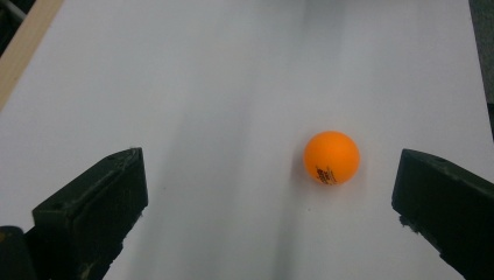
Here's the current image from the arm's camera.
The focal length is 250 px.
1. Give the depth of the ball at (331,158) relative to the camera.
174 millimeters
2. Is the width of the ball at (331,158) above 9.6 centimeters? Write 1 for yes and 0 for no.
0
